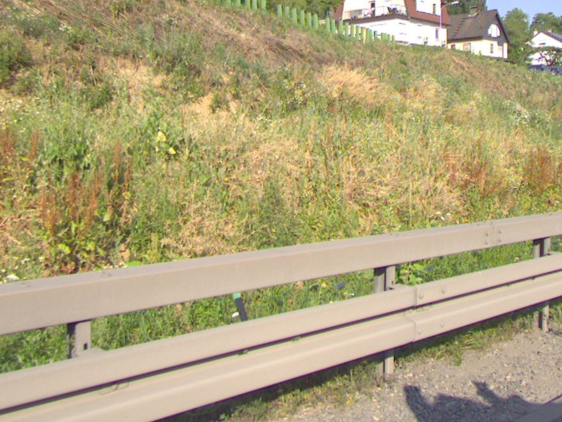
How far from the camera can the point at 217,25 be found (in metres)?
16.0

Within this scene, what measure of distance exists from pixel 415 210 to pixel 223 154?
2831 mm

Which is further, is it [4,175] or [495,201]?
[495,201]

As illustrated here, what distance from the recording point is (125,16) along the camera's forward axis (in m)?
13.9

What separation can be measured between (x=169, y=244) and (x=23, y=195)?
1457 mm

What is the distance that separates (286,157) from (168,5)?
31.2ft

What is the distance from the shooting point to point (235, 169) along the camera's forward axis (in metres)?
7.50

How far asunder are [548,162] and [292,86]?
5.59 m

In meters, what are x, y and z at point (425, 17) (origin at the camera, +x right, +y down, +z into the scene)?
(16.11, -20.75, 73.16)

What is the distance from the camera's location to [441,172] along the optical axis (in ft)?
32.1

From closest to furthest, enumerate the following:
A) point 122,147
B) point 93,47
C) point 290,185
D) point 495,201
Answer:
point 122,147 < point 290,185 < point 495,201 < point 93,47

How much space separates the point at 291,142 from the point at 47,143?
10.5ft

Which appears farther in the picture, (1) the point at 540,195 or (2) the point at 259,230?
(1) the point at 540,195

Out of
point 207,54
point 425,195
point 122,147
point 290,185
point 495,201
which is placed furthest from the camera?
point 207,54

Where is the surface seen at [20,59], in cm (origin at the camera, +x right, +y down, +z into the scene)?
(-418, -232, 1037)

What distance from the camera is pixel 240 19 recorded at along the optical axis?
714 inches

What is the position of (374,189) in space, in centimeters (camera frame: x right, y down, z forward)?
(116, -27, 831)

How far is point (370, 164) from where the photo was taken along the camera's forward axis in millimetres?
8845

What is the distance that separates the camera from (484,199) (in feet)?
34.0

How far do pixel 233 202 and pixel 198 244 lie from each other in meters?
1.10

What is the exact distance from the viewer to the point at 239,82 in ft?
45.5

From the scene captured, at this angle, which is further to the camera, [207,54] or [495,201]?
[207,54]

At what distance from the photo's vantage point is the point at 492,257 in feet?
28.7
